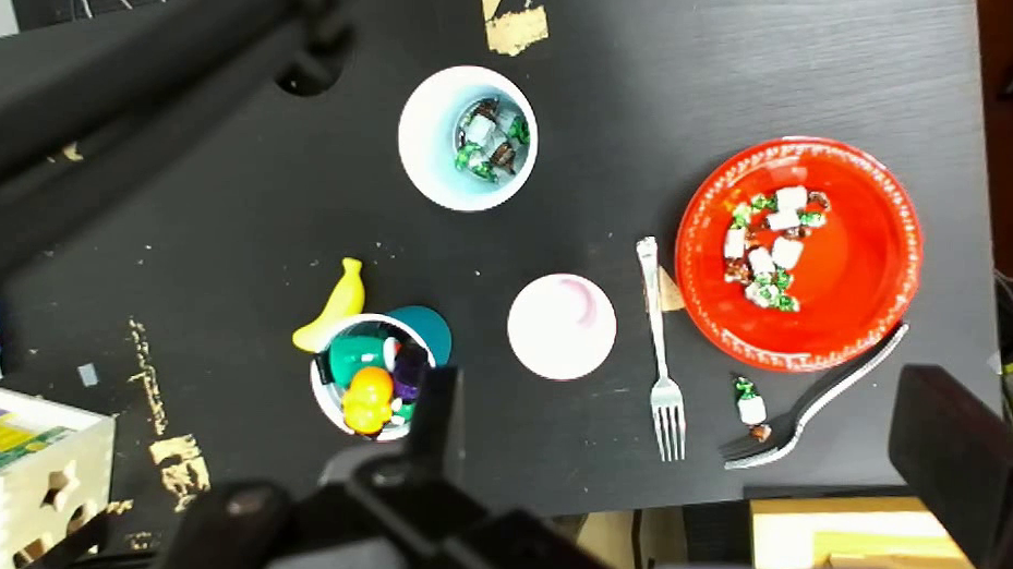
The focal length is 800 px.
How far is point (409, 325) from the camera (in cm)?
63.5
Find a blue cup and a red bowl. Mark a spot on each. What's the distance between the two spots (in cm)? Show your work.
Blue cup: at (422, 142), depth ≈ 58.6 cm
Red bowl: at (861, 259), depth ≈ 63.0 cm
Difference across the image ≈ 35.0 cm
Depth difference = 63.0 - 58.6 = 4.4 cm
Straight-line distance = sqrt(difference across the image^2 + depth difference^2) = sqrt(35.0^2 + 4.4^2) = 35.3 cm
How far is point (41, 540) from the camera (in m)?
0.70
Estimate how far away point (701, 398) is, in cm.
68.7
